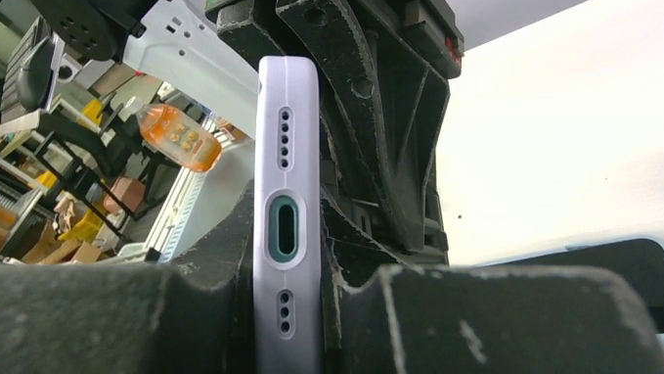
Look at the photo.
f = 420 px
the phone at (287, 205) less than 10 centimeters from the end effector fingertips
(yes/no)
Yes.
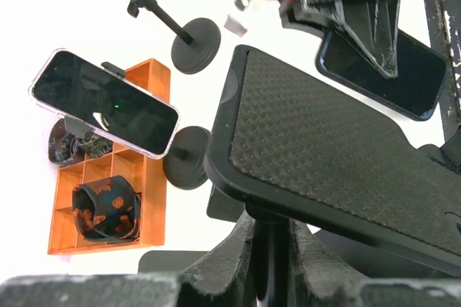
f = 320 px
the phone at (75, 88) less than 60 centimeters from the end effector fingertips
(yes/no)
Yes.
